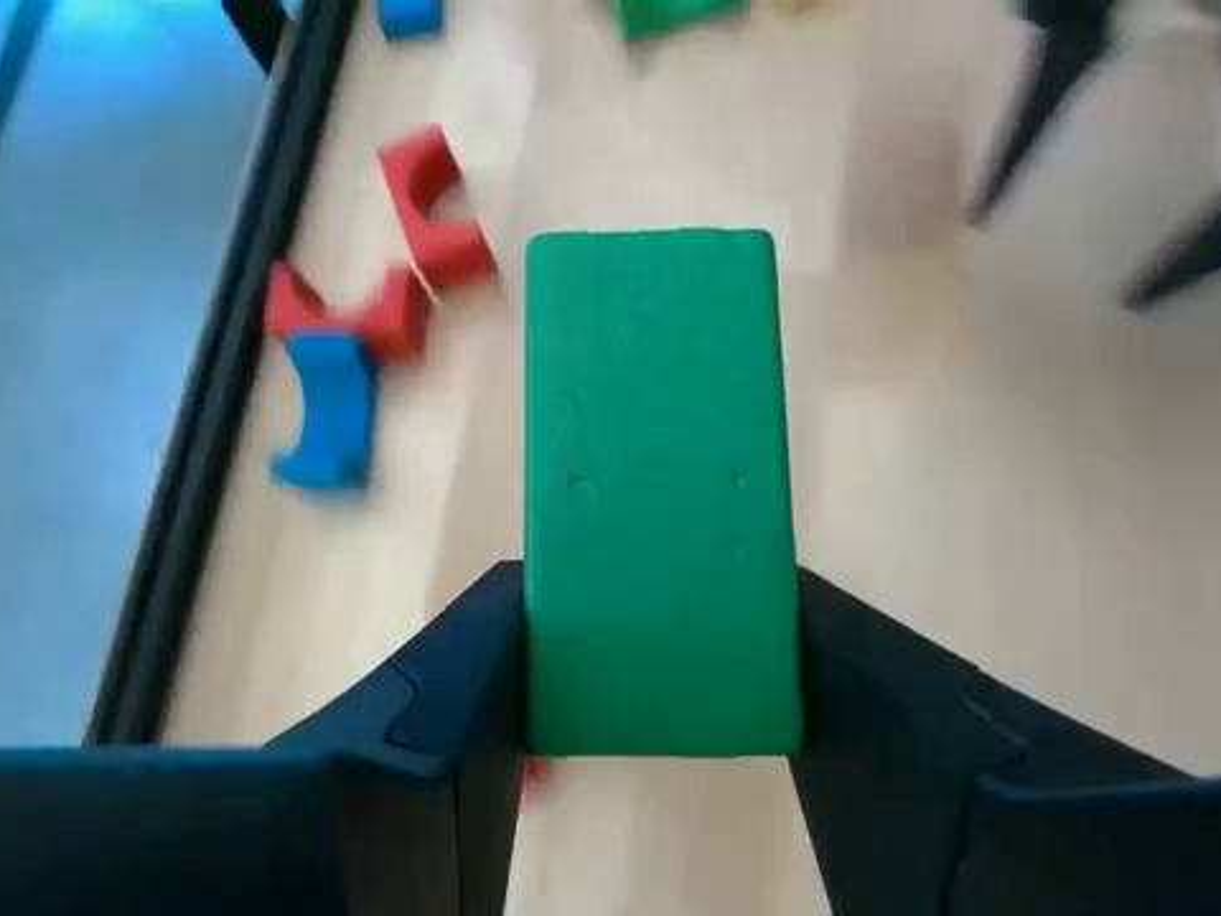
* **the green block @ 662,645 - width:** 2.8 centimetres
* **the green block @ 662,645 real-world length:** 5.7 centimetres
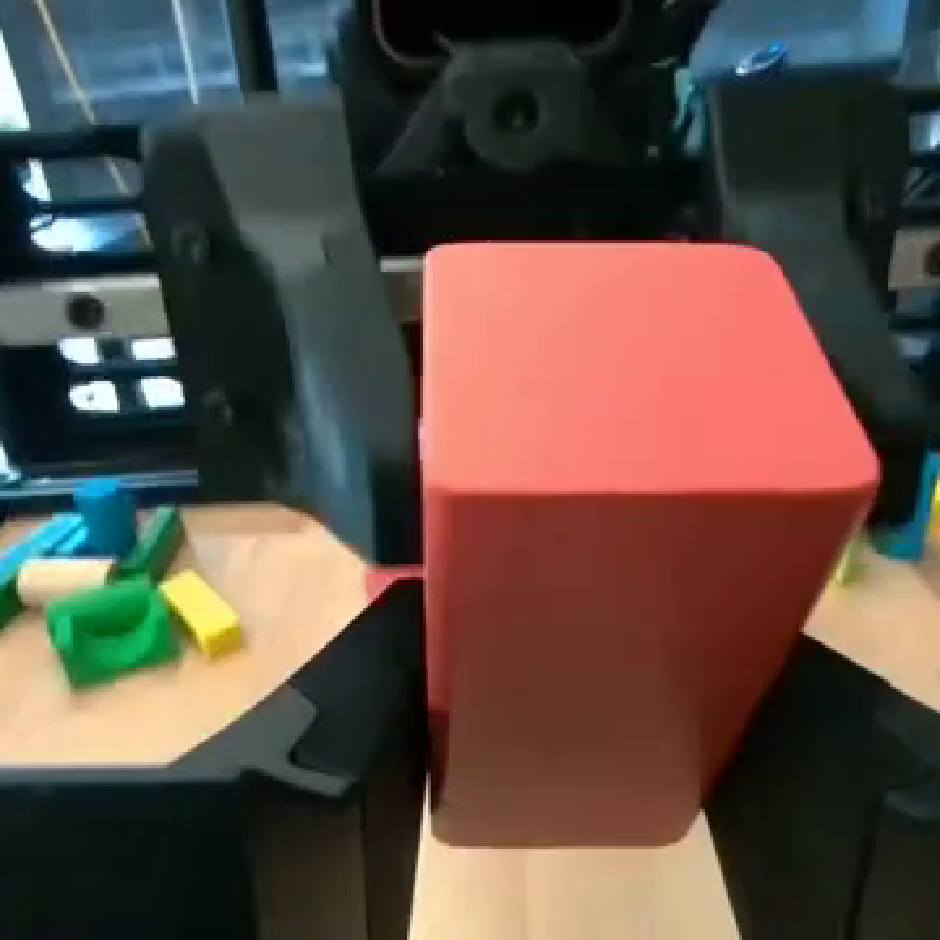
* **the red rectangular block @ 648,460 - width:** 2.8 centimetres
